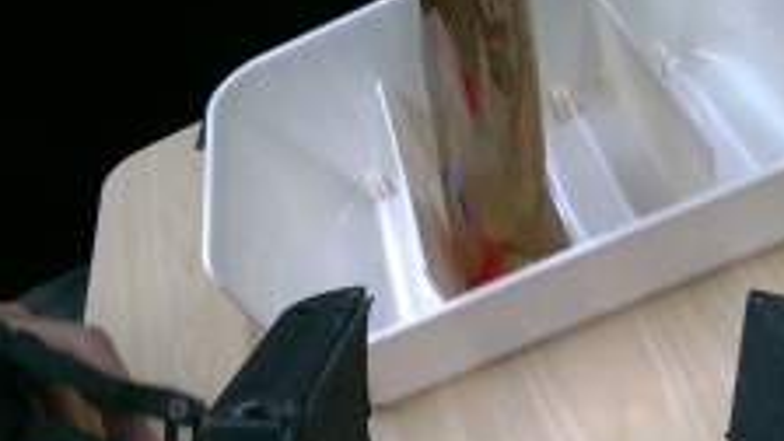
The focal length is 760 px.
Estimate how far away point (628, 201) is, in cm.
32.8
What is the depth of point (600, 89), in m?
0.369
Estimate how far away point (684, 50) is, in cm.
36.3
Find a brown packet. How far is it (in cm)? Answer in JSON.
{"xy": [509, 229], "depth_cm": 27.5}
